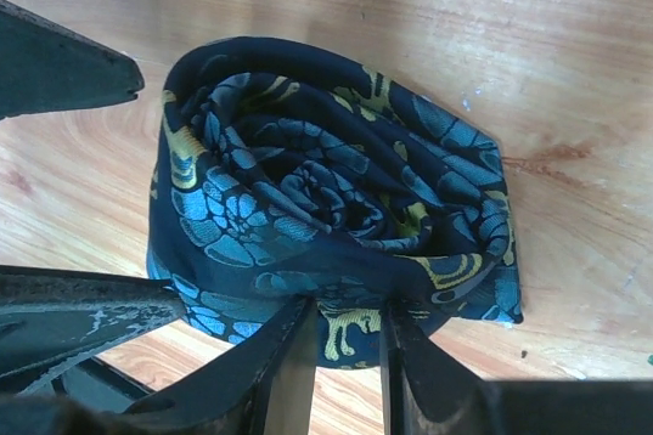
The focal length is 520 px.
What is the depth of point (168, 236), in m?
0.13
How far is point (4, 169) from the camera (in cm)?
26.9
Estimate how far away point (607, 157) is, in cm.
13.0
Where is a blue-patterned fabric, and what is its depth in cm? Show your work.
Pixel: (328, 185)
Edge pixels: (153, 184), (512, 229)
Apparent size = √((512 − 153)² + (229 − 184)²) = 362 px
Physical size ≈ 9.2 cm
Depth = focal length × physical size / apparent size = 520 × 9.2 / 362 = 13.2 cm
